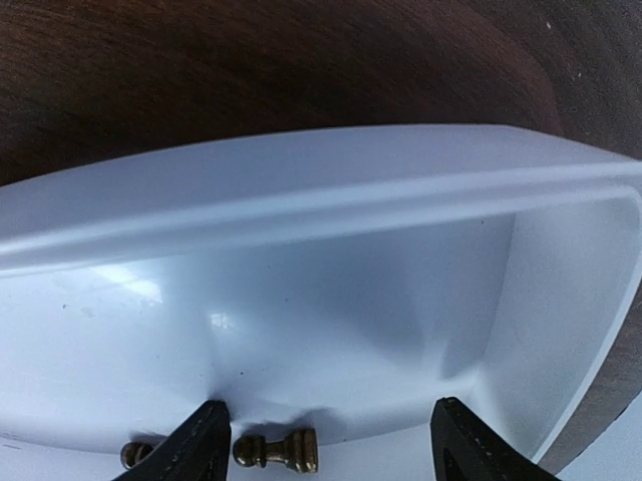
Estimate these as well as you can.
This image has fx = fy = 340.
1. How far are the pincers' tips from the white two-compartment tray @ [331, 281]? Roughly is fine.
About 5 centimetres.
